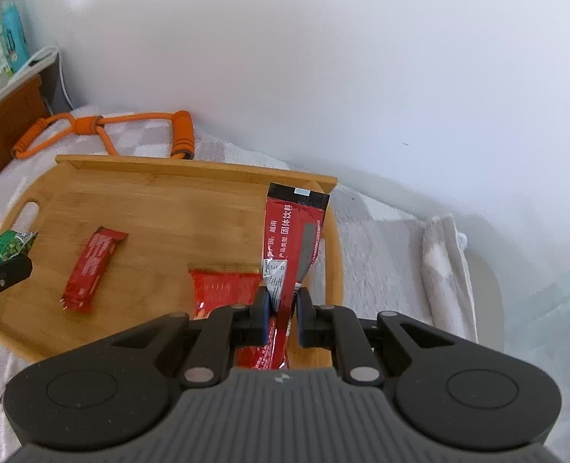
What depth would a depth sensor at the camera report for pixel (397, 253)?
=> about 287 millimetres
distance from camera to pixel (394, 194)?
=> about 346 millimetres
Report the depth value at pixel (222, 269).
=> about 219 millimetres
